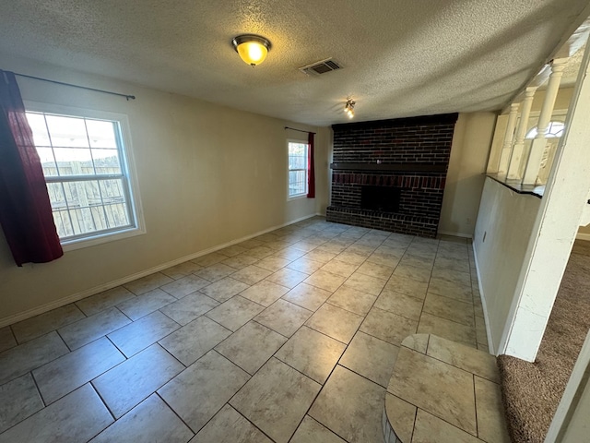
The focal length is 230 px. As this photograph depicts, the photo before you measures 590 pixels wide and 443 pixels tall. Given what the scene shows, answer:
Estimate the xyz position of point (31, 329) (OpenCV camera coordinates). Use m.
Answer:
(-2.38, 0.97, 2.08)

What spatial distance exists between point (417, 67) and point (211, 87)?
2.21m

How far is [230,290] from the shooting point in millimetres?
2719

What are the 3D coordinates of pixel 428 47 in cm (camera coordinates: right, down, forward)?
(102, -133, 176)

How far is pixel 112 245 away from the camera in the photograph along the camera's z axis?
2725 millimetres

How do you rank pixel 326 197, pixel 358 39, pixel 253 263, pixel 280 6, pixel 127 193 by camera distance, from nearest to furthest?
pixel 280 6
pixel 358 39
pixel 127 193
pixel 253 263
pixel 326 197

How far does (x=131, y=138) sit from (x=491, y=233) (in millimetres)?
4430

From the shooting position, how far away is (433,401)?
127 centimetres

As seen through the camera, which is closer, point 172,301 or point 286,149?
point 172,301

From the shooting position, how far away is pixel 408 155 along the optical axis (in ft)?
15.6

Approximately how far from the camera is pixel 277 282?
2885 millimetres

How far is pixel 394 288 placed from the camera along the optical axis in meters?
2.75

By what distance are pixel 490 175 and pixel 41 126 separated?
568 cm

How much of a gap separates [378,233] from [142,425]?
4.50 m

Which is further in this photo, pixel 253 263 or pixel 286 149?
pixel 286 149

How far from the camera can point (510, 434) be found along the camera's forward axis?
109cm

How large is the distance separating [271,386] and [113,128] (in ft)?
10.2

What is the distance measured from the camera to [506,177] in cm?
277

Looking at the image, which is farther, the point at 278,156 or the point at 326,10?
the point at 278,156

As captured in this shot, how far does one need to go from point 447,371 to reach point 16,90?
3.91 m

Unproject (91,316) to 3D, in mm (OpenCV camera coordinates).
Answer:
(-2003, 931, 2260)

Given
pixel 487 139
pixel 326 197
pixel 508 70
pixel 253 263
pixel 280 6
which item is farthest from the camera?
pixel 326 197

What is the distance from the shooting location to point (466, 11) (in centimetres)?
135
